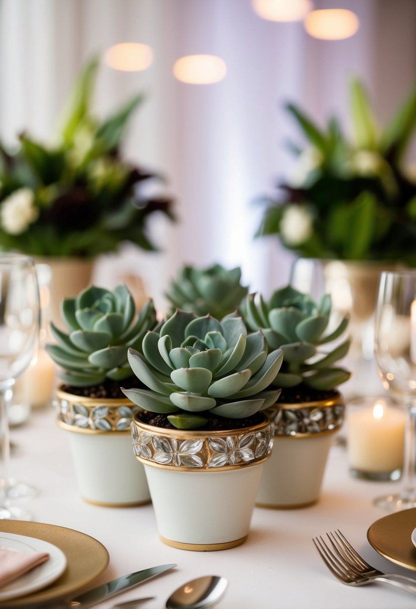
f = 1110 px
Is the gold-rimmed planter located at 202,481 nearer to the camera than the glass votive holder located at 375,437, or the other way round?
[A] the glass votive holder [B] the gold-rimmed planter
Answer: B
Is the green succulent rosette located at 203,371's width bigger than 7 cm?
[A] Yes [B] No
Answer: A
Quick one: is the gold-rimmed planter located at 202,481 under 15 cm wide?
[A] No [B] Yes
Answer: B
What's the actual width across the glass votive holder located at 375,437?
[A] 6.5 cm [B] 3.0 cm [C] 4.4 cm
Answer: C
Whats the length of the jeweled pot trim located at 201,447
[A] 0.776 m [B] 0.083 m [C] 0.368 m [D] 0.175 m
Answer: B
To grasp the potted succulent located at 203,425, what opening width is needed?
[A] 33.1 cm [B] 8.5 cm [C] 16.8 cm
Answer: B
